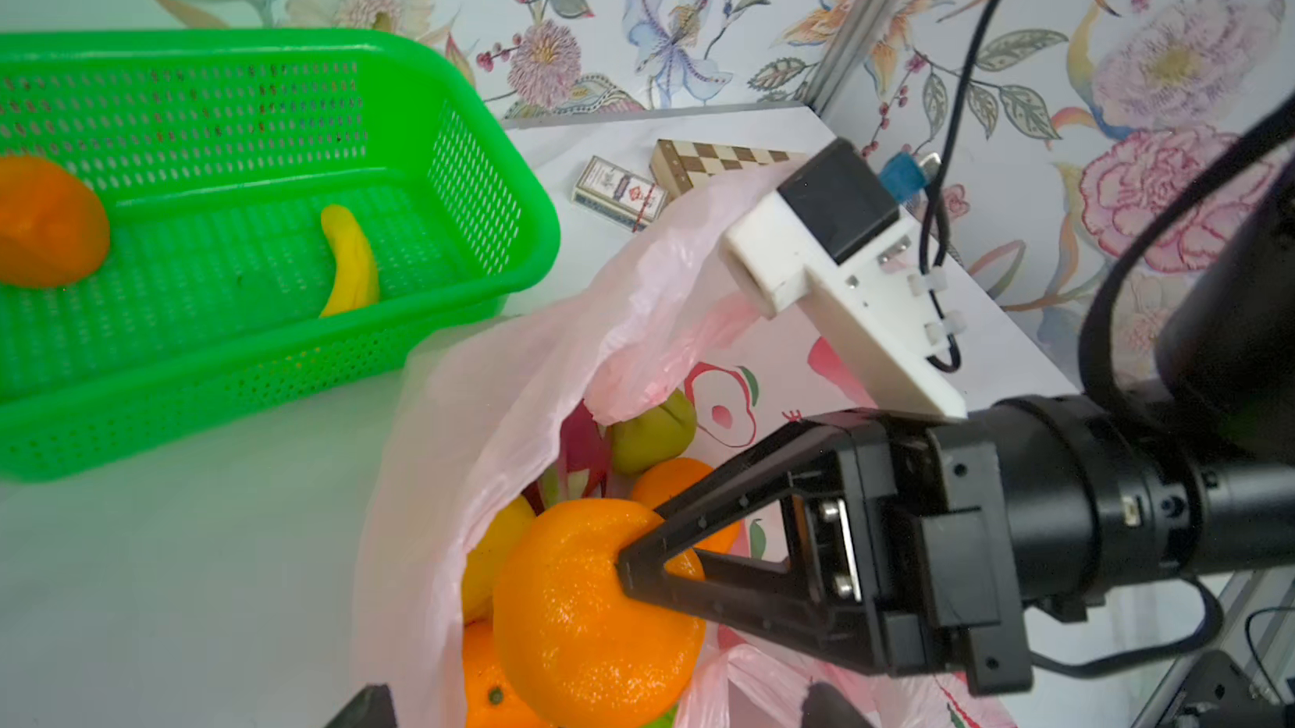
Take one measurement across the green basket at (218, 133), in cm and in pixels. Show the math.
Actual span ≈ 26.1 cm
Edges: (202, 32), (209, 425)
Span in the image = √((209 − 202)² + (425 − 32)²) = 393 px
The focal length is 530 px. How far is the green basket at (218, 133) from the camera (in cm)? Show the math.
Distance = focal length × actual span ÷ span in the image = 530 × 26.1 ÷ 393 = 35.2 cm
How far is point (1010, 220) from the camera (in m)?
0.669
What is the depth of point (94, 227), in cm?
34.2
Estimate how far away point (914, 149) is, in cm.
73.9
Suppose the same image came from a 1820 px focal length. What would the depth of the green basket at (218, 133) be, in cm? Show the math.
Distance = focal length × actual span ÷ span in the image = 1820 × 26.1 ÷ 393 = 120.9 cm
